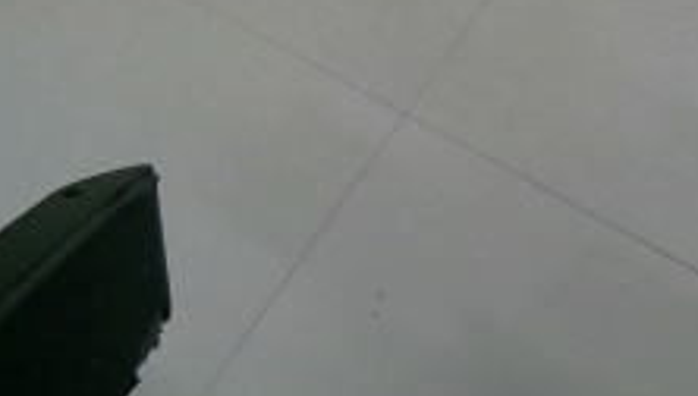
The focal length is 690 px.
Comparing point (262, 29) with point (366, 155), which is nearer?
point (366, 155)

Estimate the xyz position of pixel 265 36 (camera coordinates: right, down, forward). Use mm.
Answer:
(-25, -50, 214)

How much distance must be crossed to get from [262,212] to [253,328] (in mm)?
32

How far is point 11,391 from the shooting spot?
0.07 m

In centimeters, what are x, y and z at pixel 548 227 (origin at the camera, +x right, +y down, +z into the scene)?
(5.2, 0.8, 17.5)

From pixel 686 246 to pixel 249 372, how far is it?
0.12 metres

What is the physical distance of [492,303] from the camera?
0.17 metres

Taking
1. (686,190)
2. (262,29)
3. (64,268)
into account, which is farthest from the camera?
(262,29)

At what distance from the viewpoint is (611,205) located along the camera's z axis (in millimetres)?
173

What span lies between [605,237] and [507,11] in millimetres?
75

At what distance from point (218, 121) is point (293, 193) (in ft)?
0.11

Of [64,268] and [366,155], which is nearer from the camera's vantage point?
[64,268]

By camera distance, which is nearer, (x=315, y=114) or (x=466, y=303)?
(x=466, y=303)

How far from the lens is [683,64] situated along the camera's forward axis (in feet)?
0.60

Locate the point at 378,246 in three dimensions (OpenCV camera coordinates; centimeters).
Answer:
(0.8, 1.3, 18.3)

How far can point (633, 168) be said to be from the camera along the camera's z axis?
175mm

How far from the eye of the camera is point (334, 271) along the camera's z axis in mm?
183

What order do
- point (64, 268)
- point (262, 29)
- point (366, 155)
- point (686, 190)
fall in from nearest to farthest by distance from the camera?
point (64, 268) → point (686, 190) → point (366, 155) → point (262, 29)

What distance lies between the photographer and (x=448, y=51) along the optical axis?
0.652ft

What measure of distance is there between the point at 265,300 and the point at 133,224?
9.8 cm

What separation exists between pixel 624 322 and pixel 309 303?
79mm

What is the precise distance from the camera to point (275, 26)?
0.21 m

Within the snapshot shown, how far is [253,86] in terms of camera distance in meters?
0.21
